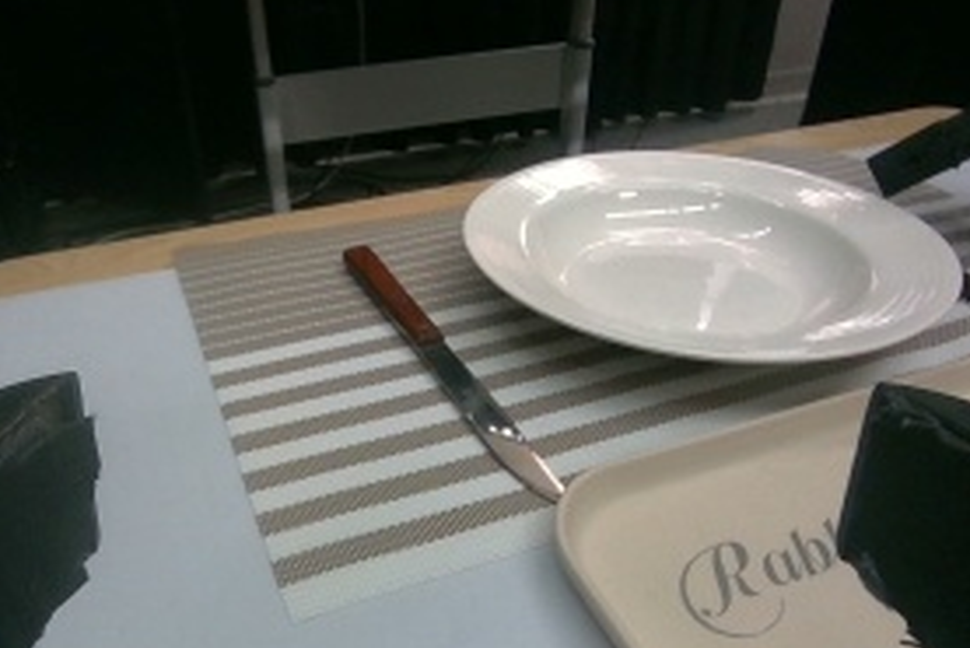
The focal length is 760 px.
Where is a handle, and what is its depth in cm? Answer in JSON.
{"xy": [372, 274], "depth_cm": 38.1}
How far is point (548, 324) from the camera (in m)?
0.35
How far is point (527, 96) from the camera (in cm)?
181.2
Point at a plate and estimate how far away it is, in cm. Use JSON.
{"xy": [702, 257], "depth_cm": 38.9}
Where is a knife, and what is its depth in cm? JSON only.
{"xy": [485, 418], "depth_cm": 29.7}
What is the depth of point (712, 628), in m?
0.22
